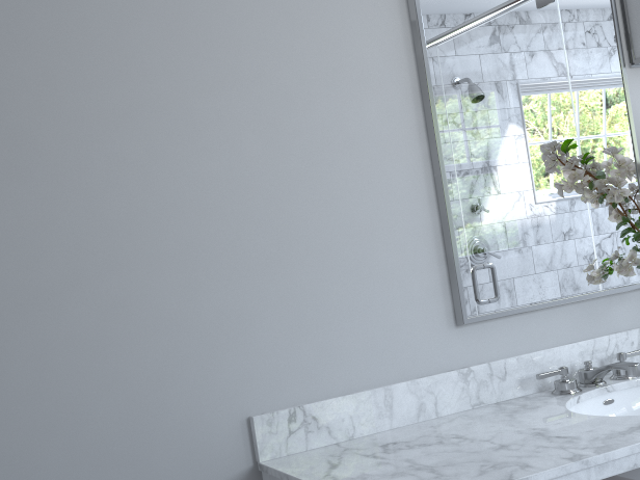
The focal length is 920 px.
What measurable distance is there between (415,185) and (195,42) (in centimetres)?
68

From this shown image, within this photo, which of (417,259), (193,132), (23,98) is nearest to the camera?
(23,98)

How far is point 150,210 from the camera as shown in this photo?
2.10 metres

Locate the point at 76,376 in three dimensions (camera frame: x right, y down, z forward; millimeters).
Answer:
(-534, 300, 2002)

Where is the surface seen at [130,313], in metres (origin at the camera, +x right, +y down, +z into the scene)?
(-0.43, 0.17, 2.06)

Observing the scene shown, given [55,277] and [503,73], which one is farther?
[503,73]

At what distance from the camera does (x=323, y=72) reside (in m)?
2.32

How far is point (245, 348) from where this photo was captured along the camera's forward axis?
7.15ft

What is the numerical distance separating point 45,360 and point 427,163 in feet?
3.59

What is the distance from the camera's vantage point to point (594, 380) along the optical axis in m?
2.49

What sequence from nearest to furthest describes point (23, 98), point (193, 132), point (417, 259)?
point (23, 98), point (193, 132), point (417, 259)

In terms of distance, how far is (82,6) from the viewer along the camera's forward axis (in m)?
2.07

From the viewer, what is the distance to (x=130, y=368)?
2056 millimetres

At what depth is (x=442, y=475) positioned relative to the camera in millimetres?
1820

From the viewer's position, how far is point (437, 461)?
1930 mm

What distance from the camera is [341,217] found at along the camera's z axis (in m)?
2.32

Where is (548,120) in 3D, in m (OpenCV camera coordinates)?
(0.64, -0.33, 2.59)

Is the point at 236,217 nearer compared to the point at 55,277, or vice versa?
the point at 55,277

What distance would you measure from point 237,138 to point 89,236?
1.41ft

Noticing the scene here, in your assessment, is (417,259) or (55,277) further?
(417,259)

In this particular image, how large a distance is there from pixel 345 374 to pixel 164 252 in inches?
21.6

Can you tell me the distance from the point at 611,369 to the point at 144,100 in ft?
4.50

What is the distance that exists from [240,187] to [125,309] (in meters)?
0.40
